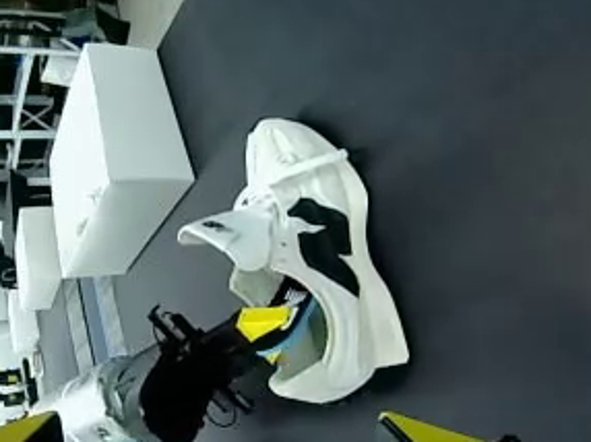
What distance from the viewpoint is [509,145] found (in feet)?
1.000

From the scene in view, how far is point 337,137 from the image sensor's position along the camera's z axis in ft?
1.439

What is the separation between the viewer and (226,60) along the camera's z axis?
58.6 centimetres

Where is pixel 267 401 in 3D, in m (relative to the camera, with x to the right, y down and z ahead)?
(-0.031, 0.234, 0.529)

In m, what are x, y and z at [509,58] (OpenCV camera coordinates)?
(0.173, -0.129, 0.298)

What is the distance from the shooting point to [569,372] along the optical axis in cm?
26.3

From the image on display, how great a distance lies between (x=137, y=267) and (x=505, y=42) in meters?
0.766

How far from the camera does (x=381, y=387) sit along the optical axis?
1.298 feet

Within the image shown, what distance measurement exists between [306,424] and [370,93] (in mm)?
370

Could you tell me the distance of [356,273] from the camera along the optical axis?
0.380m

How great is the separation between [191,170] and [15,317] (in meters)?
2.280

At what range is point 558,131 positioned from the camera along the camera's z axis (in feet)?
0.898

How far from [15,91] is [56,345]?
9.972 ft

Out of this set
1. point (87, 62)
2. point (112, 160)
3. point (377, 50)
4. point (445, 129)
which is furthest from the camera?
point (87, 62)

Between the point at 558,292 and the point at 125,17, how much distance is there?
3551 millimetres

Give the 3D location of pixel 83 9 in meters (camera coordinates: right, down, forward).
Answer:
(-1.628, -1.784, 2.932)

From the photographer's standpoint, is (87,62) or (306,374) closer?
(306,374)

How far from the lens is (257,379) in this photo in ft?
1.786

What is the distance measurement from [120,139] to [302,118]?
0.291m

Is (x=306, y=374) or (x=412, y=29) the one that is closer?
(x=306, y=374)

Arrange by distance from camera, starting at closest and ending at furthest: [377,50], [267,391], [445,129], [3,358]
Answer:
[445,129] < [377,50] < [267,391] < [3,358]

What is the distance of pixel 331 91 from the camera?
44.2cm

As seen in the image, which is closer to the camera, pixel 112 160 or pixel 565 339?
pixel 565 339
